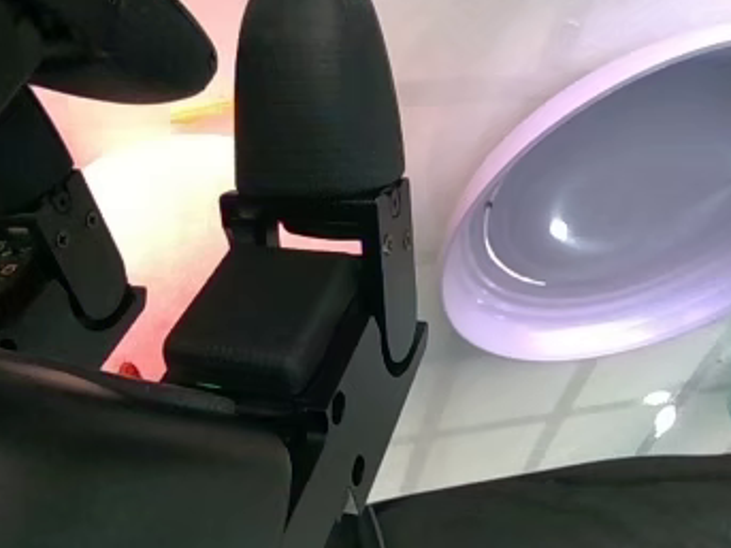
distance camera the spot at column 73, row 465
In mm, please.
69
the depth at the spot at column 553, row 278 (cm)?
41.4
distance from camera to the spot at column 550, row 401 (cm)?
53.3
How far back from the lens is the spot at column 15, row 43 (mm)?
86
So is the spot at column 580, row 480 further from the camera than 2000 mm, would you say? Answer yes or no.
No
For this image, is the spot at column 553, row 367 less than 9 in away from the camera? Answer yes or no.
No
